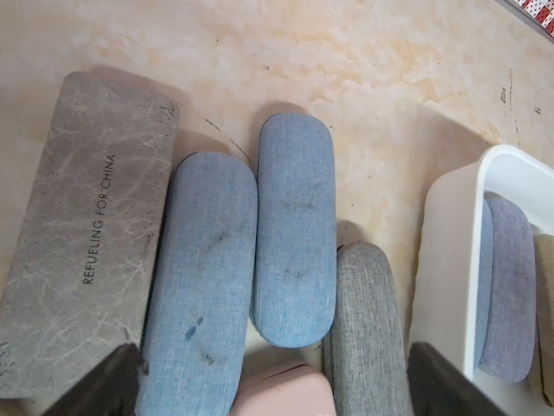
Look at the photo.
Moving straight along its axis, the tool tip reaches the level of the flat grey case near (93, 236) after 7.3 cm.
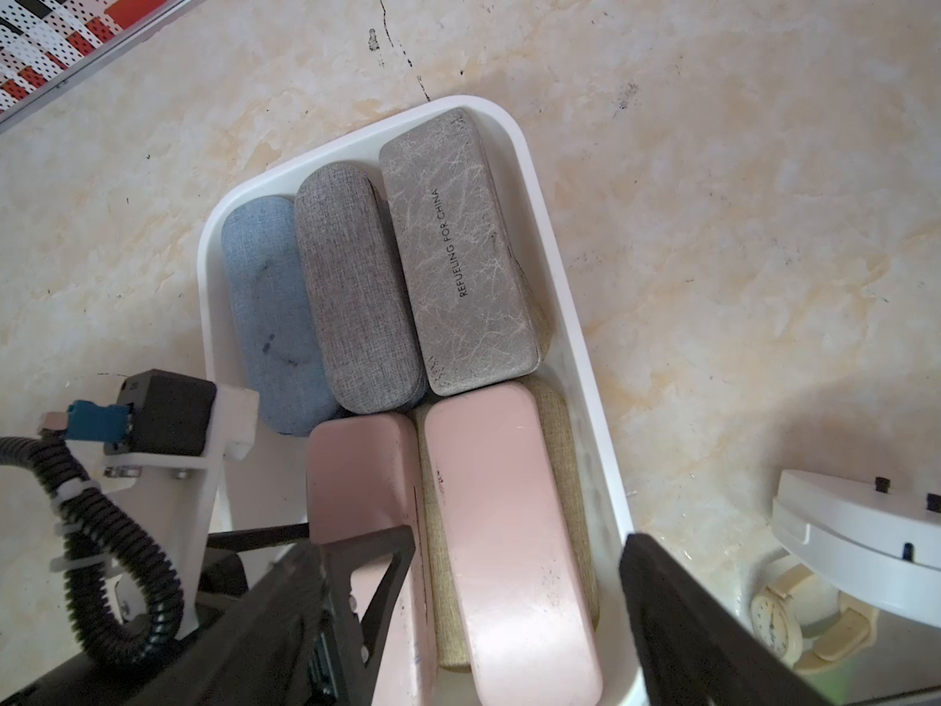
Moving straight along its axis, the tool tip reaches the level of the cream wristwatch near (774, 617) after 8.1 cm.
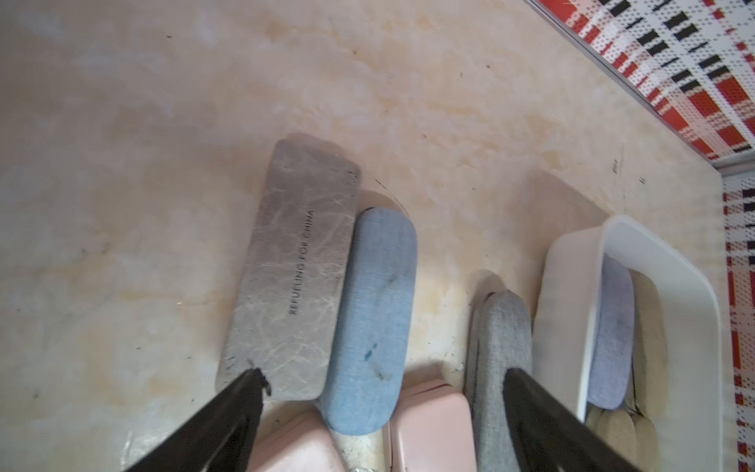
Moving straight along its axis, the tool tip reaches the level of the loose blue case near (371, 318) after 8.2 cm.
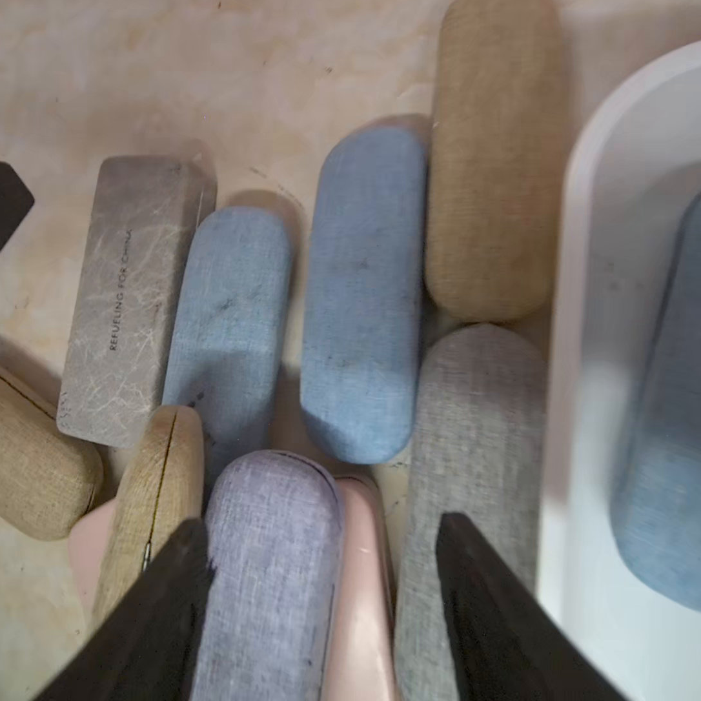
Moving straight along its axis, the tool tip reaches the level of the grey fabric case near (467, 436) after 8.5 cm.
